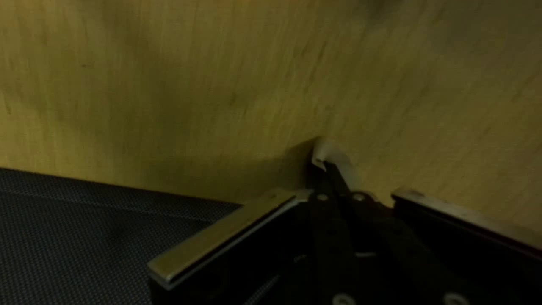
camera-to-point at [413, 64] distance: 13.6 cm
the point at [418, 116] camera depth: 15.1 cm
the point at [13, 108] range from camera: 15.0 cm
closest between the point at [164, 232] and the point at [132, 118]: the point at [132, 118]
